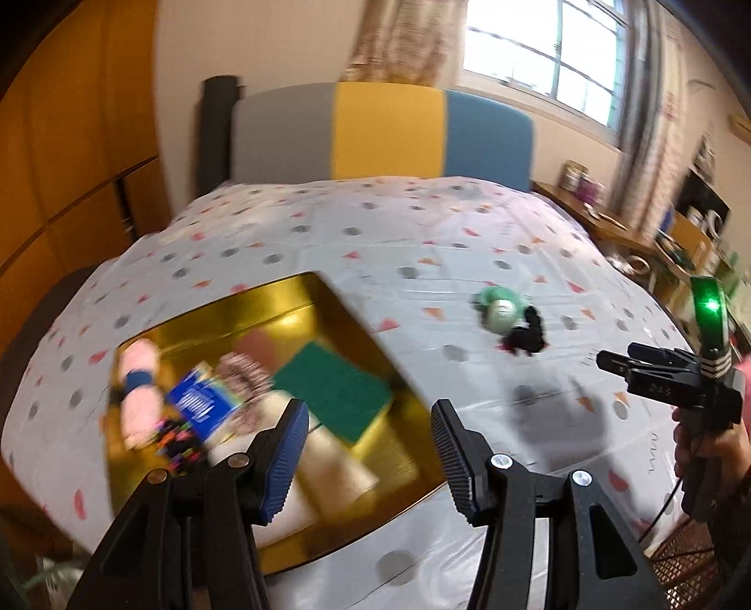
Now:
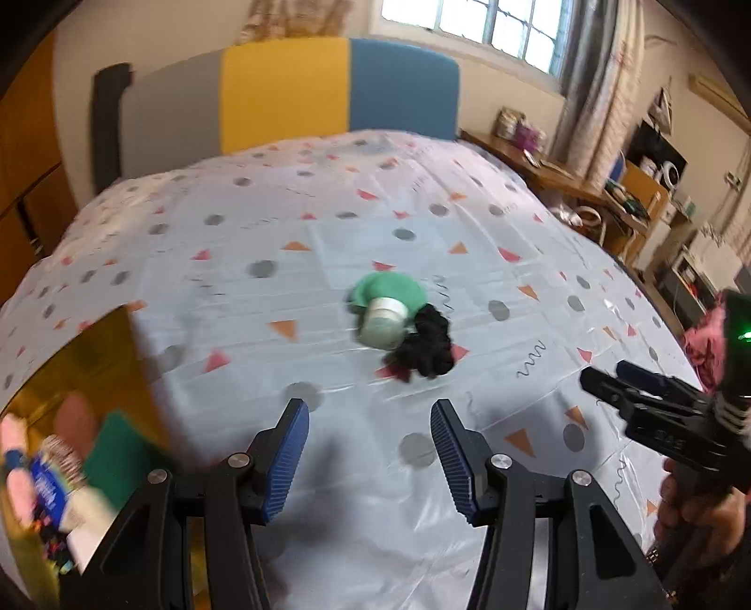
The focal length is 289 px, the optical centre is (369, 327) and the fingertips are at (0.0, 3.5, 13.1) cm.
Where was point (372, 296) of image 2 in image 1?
[493, 298]
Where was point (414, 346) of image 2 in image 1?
[524, 330]
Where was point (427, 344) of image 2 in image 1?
[531, 329]
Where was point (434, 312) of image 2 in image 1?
[534, 312]
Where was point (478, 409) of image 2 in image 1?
[558, 379]
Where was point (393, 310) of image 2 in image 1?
[509, 307]
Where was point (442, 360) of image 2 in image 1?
[539, 342]
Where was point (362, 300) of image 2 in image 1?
[486, 301]
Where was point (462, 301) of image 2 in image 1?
[544, 313]
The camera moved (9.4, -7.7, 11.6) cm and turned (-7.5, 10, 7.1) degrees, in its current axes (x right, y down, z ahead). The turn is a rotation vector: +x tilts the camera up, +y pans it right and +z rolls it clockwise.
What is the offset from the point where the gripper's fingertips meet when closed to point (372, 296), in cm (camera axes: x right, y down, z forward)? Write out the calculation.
Match in image 1: (493, 298)
Lens distortion: too large to triangulate
Estimated depth ≈ 27.0 cm
Right of the camera = (x − centre x) × depth / focal length = (372 − 369) × 27.0 / 289 = 0.3 cm
Down from the camera = (y − centre y) × depth / focal length = (296 − 327) × 27.0 / 289 = -2.9 cm
From the fingertips = (right, down, depth) − fingertips = (0.3, -2.9, 27.0) − (0.0, 3.5, 13.1) = (0.3, -6.4, 13.9) cm
Is that point where the fingertips would close? no
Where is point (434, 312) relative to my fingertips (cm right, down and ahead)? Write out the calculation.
Match in image 1: (534, 312)
Lens distortion: too large to triangulate
Estimated depth ≈ 24.2 cm
Right of the camera ≈ 5.6 cm
Down from the camera ≈ -1.3 cm
From the fingertips = (right, down, depth) − fingertips = (5.6, -1.3, 24.2) − (0.0, 3.5, 13.1) = (5.6, -4.8, 11.1) cm
Is that point where the fingertips would close? no
